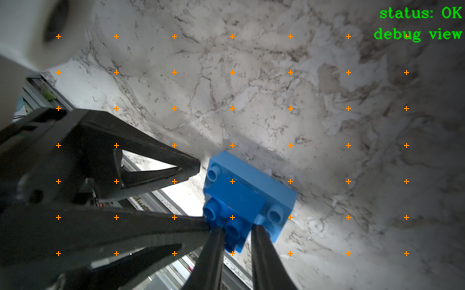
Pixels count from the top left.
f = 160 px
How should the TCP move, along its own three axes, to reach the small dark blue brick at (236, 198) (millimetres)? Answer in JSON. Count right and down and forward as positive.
{"right_mm": 1, "down_mm": -18, "forward_mm": 10}
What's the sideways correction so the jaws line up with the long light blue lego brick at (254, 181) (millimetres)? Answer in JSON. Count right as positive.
{"right_mm": 12}
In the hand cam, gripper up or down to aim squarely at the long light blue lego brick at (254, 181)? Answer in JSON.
{"result": "up"}
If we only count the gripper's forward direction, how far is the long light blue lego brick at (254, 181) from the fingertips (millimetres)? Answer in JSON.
{"result_mm": 22}
